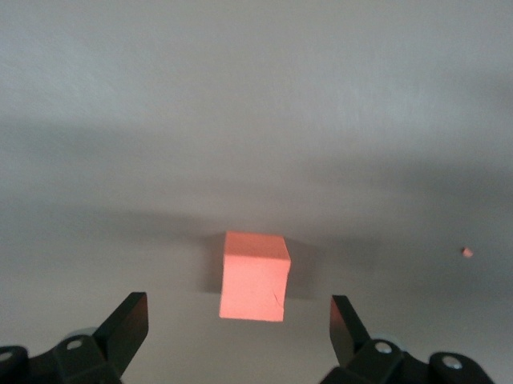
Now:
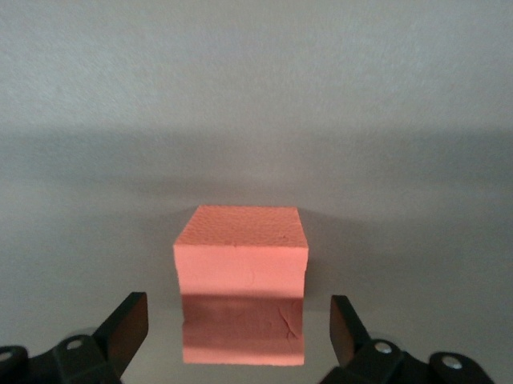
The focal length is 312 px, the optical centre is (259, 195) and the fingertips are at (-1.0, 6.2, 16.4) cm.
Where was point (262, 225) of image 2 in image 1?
[266, 247]
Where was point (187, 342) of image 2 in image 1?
[221, 306]
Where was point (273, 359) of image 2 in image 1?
[267, 317]
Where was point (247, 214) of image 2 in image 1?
[256, 239]
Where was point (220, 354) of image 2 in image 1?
[238, 313]
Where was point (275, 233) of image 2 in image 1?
[273, 251]
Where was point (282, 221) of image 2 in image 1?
[276, 244]
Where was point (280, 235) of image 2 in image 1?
[275, 252]
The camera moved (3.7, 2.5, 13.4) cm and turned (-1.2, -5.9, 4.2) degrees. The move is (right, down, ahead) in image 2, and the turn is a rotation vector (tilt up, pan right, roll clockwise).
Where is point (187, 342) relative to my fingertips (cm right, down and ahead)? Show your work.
Match in image 1: (221, 306)
Lens distortion: small
Without the rotation = (221, 306) rotated by (1.2, 5.9, -4.2) degrees = (261, 299)
Disparity in x = 261 − 187 = 74 px
Pixels from centre = 261 − 259 = 2 px
Depth = (focal length × move right − pixels from centre × move ahead) / disparity = (312 × 3.7 − 2 × 13.4) / 74 = (1154.4 − 26.8) / 74 = 1127.6 / 74 = 15.2 cm
Right of the camera = (x − centre x) × depth / focal length = (187 − 259) × 15.2 / 312 = -3.5 cm
Down from the camera = (y − centre y) × depth / focal length = (342 − 195) × 15.2 / 312 = 7.2 cm
Offset = (right, down, depth) − fingertips = (-3.5, 7.2, 15.2) − (-1.0, 6.2, 16.4) = (-2.5, 1.0, -1.2) cm
Between the fingers? maybe
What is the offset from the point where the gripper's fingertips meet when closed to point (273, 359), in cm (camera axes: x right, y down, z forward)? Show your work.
Match in image 1: (267, 317)
Lens distortion: small
Without the rotation = (267, 317) rotated by (1.2, 5.9, -4.2) degrees = (308, 309)
Disparity in y = 309 − 359 = -50 px
Pixels from centre = 309 − 195 = 114 px
Depth = (focal length × move down − pixels from centre × move ahead) / disparity = (312 × 2.5 − 114 × 13.4) / (-50) = (780 − 1527.6) / (-50) = -747.6 / (-50) = 15.0 cm
Right of the camera = (x − centre x) × depth / focal length = (273 − 259) × 15.0 / 312 = 0.7 cm
Down from the camera = (y − centre y) × depth / focal length = (359 − 195) × 15.0 / 312 = 7.9 cm
Offset = (right, down, depth) − fingertips = (0.7, 7.9, 15.0) − (-1.0, 6.2, 16.4) = (1.7, 1.7, -1.4) cm
Between the fingers? maybe
